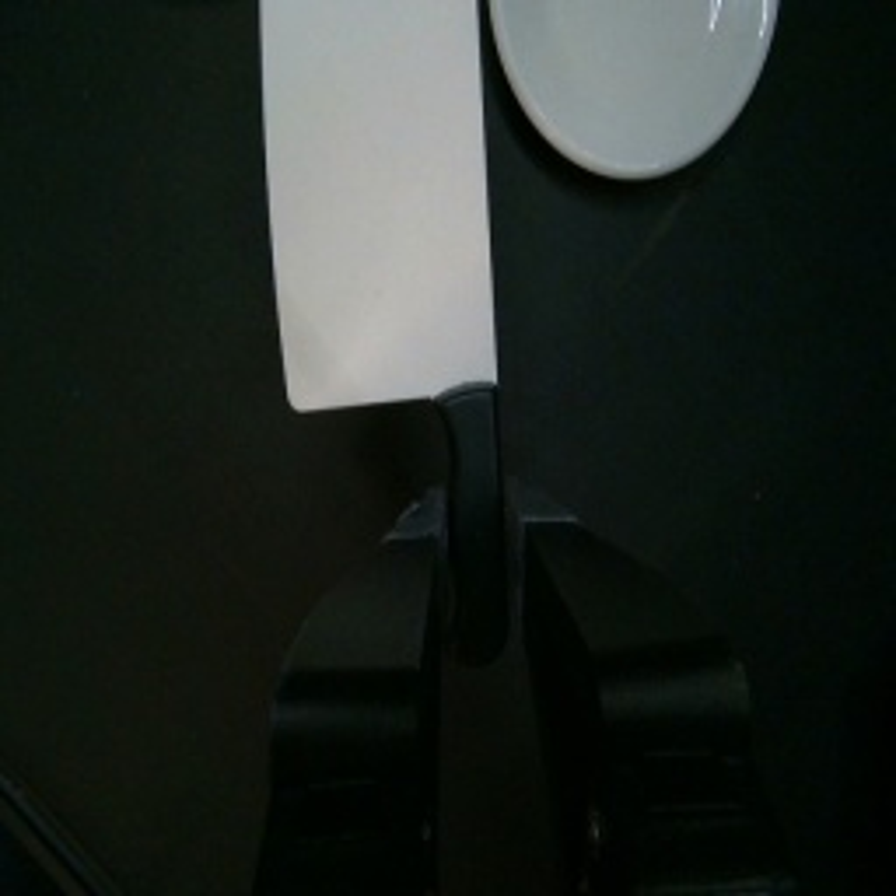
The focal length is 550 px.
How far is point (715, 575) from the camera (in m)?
0.195
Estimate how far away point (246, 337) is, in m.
0.189
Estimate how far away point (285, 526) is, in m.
0.193
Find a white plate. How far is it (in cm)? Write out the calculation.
Location: (624, 89)
Opposite edges: (512, 89), (750, 89)
Span in pixels = 750 − 512 = 238 px
Real span ≈ 7.6 cm
Distance from the camera = focal length × real span / span in pixels = 550 × 7.6 / 238 = 17.6 cm
